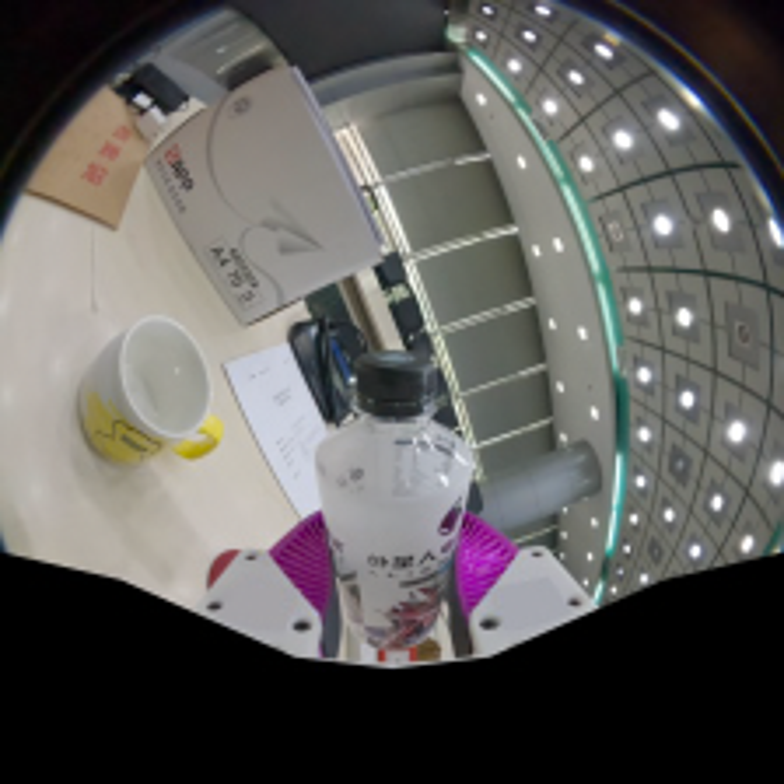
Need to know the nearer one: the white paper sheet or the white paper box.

the white paper box

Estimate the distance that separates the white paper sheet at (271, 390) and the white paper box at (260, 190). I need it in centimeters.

approximately 27.6 cm

